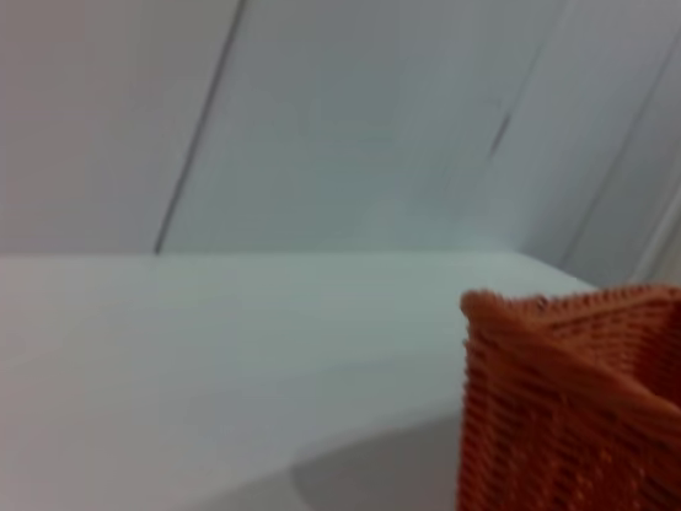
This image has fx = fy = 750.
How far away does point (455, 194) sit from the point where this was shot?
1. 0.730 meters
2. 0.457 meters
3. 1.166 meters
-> 1
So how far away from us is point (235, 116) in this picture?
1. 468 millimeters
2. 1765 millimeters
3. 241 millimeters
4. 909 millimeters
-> 1
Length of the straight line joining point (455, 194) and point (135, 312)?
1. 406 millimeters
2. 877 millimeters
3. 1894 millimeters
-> 1
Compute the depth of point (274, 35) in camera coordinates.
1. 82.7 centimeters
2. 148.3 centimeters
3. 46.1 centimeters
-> 3
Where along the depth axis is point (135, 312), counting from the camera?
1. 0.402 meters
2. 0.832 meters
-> 1
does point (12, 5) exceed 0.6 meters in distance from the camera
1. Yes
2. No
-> 2
